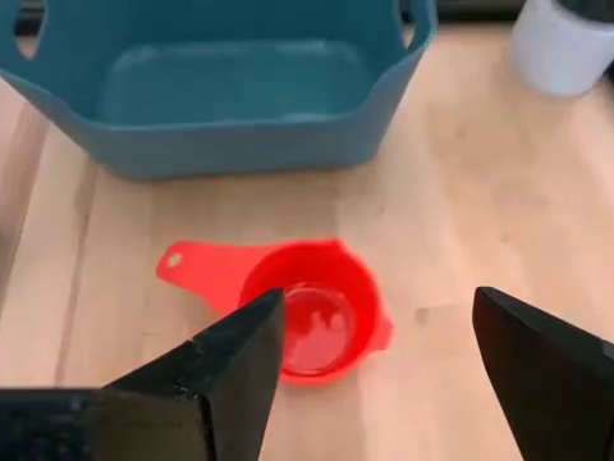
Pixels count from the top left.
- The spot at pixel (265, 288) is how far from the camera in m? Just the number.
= 0.26
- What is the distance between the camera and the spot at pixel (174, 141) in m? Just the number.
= 0.27
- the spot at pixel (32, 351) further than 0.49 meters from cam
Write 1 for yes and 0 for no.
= 0
